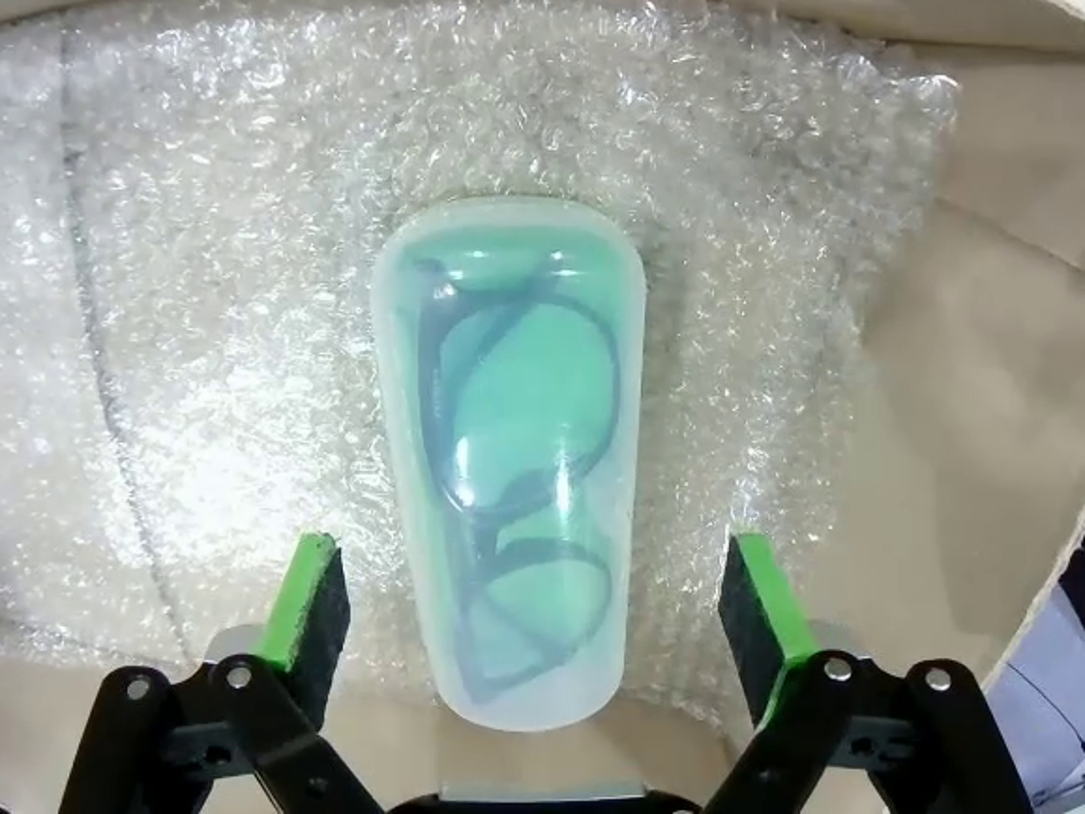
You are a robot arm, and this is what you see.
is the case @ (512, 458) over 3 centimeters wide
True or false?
True.
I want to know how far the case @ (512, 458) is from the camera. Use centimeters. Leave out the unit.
16.5
